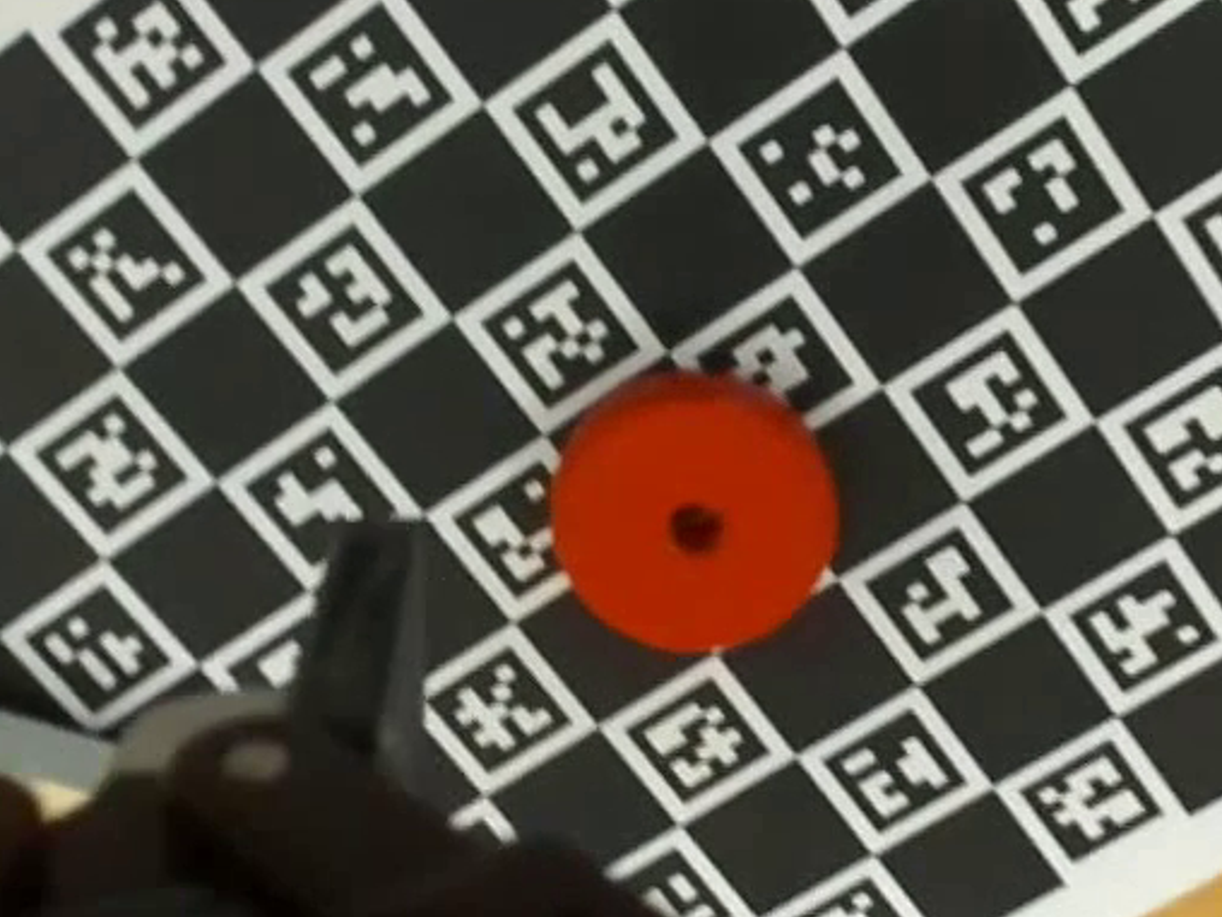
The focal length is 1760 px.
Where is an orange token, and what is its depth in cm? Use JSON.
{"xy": [693, 494], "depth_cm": 22.3}
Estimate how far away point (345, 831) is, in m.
0.107
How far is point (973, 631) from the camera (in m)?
0.240
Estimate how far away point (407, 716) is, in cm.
13.6
